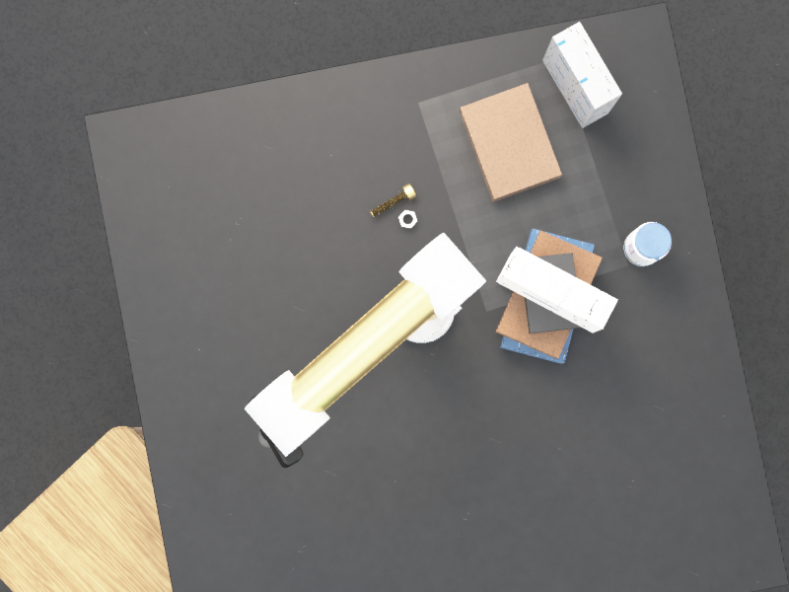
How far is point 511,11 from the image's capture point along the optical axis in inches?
165.39

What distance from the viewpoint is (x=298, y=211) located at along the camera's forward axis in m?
3.34

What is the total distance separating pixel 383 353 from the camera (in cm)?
277.5

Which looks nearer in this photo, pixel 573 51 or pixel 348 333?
pixel 348 333

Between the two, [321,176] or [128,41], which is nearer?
[321,176]

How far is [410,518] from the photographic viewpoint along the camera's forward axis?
329.8 cm

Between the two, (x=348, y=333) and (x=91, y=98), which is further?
(x=91, y=98)

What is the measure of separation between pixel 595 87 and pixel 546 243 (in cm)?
30.8

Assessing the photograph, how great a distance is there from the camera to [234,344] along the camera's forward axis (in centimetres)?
332.0

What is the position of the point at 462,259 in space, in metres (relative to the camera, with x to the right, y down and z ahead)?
(0.108, -0.059, 2.745)

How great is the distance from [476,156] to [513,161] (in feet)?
0.25

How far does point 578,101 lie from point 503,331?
0.46 m

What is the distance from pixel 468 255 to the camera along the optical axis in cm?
333.2

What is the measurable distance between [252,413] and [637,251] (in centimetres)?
83.6

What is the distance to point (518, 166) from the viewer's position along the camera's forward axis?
329.4cm

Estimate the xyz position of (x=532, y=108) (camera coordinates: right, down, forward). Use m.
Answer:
(0.264, -0.361, 3.302)

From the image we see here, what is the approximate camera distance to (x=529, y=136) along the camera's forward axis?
3.30 metres
